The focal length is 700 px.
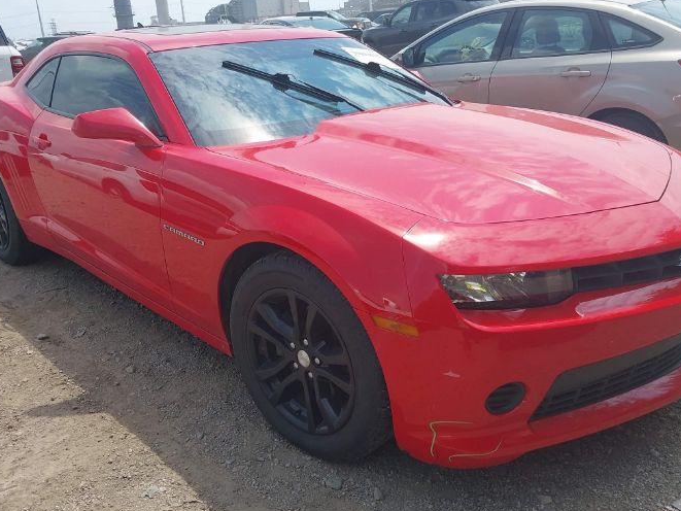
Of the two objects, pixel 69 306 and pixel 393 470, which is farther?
pixel 69 306

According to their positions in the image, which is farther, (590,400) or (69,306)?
(69,306)

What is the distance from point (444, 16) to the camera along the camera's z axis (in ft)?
52.0

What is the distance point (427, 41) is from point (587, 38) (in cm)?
158

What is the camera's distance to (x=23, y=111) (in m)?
4.02

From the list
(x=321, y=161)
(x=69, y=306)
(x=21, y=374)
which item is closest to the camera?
(x=321, y=161)

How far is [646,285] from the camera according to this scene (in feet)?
6.90

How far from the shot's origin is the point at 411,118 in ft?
10.2

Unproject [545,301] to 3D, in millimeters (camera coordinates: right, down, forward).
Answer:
(577, 129, 1988)

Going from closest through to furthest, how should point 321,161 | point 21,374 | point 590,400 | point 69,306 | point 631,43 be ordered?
point 590,400, point 321,161, point 21,374, point 69,306, point 631,43

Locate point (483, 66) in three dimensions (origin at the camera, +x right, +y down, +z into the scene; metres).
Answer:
(1.21, -1.59, 5.88)

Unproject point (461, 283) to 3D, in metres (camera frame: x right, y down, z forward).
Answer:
(0.33, 0.08, 1.95)

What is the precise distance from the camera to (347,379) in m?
2.27

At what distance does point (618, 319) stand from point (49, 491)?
6.36ft

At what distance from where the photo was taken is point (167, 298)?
302cm

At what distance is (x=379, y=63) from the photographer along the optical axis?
384cm

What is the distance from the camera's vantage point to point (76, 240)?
3.63 meters

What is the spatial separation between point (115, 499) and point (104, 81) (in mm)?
2026

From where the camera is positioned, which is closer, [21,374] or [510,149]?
[510,149]

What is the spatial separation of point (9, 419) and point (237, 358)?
1009 mm

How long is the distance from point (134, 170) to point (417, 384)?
5.30 ft

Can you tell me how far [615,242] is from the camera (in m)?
2.07

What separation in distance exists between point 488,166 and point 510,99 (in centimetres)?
347
